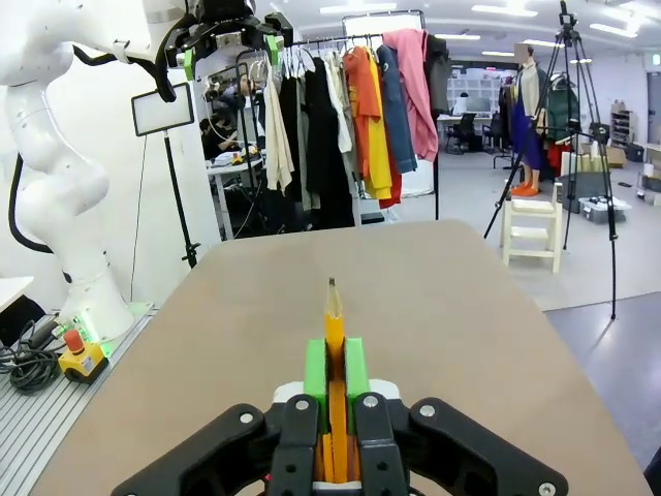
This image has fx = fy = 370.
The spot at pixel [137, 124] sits 95.7 centimeters from the camera.
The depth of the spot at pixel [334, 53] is 165.6 centimeters.
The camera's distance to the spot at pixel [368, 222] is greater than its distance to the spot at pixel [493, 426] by 307.2 centimeters.
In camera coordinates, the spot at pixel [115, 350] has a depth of 72.1 centimeters.
